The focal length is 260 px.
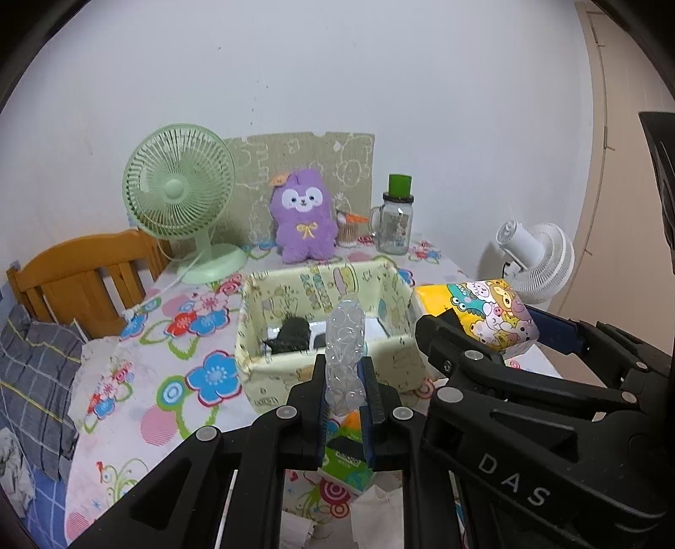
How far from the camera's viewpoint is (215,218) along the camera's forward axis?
430 millimetres

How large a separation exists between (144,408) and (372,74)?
80.3 cm

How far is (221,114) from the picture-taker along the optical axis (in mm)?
455

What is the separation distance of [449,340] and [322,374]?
56mm

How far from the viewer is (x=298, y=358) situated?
20.6 centimetres

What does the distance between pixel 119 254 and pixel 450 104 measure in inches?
40.33

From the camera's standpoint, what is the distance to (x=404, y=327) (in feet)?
1.012

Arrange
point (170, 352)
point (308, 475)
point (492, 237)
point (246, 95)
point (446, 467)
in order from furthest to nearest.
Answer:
point (492, 237) > point (246, 95) > point (170, 352) > point (308, 475) > point (446, 467)

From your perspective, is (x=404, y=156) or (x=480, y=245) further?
(x=480, y=245)

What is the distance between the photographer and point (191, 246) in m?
0.614

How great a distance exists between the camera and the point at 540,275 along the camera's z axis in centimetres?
61.5

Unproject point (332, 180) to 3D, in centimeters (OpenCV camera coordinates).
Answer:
(-2.0, -29.2, 61.3)

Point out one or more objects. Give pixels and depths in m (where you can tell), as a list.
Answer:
- purple plush (303,220): 0.533 m
- fabric bin (285,377): 0.215 m
- crumpled clear plastic wrapper (345,351)

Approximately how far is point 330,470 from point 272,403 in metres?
0.086

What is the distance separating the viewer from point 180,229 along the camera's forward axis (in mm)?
397

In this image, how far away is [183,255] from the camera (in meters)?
0.613

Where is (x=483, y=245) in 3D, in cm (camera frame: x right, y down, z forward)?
(51.3, -18.0, 81.6)

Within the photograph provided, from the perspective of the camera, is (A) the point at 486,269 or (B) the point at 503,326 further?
(A) the point at 486,269
